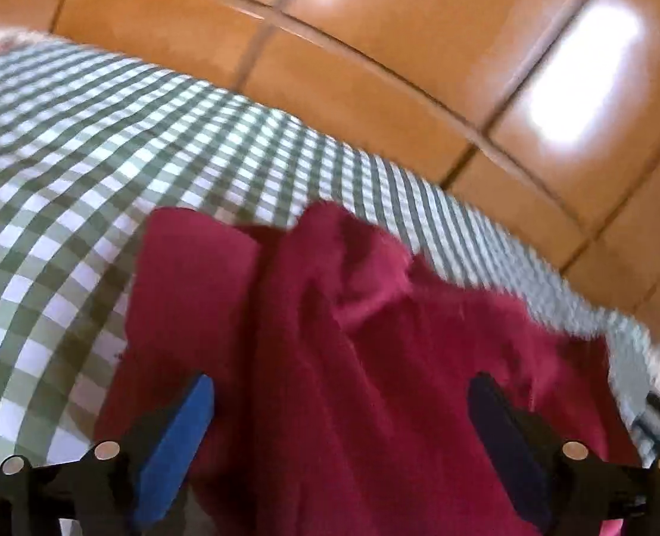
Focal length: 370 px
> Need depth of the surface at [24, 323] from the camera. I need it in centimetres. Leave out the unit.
12.9
